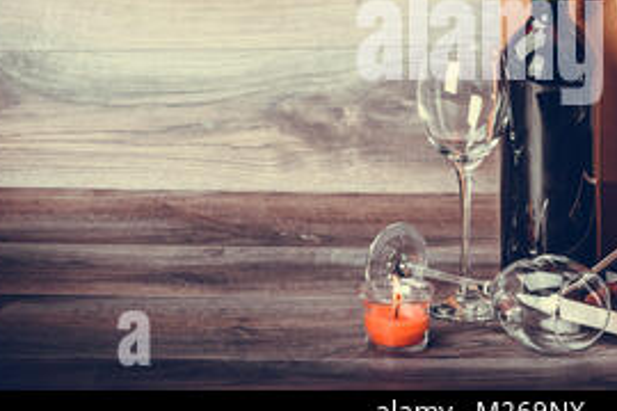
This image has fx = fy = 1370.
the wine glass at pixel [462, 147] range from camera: 117 cm
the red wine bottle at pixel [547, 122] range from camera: 119 cm
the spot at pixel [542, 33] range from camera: 121 cm
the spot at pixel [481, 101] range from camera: 114 cm
